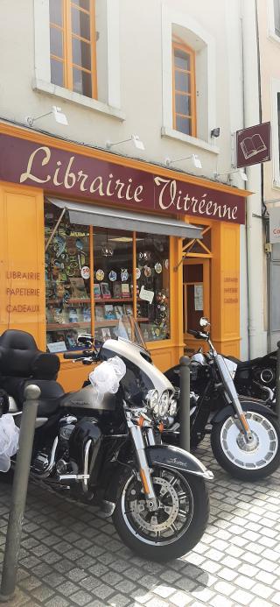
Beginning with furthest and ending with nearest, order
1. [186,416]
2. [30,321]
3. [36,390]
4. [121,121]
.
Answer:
[121,121], [30,321], [186,416], [36,390]

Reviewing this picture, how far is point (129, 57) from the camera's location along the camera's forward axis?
6.70 meters

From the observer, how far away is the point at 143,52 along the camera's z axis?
6.89 meters

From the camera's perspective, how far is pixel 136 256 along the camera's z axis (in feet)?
23.9

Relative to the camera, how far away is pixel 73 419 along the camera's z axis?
10.4ft

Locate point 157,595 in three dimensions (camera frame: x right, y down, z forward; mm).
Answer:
(93, 1586, 2588)

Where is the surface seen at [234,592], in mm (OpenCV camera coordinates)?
(521, 1585, 2609)

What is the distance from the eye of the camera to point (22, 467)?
2432mm

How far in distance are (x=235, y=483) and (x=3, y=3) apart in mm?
5555

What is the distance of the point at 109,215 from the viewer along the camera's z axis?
6020mm

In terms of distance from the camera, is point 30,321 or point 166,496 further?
point 30,321

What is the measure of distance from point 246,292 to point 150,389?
637 cm

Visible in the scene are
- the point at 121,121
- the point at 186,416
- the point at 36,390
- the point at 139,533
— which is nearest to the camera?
the point at 36,390

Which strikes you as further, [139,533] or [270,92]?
[270,92]

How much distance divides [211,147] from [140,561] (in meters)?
6.78

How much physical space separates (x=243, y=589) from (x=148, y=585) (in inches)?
20.9

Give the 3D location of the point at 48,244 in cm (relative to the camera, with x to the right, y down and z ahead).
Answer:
(-117, -75, 607)

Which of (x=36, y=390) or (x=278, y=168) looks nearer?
(x=36, y=390)

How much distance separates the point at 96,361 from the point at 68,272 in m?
3.44

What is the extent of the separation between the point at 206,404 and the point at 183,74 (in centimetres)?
609

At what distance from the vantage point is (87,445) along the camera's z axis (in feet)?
9.60

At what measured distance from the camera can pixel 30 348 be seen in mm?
3877

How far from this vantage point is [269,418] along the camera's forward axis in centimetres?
402
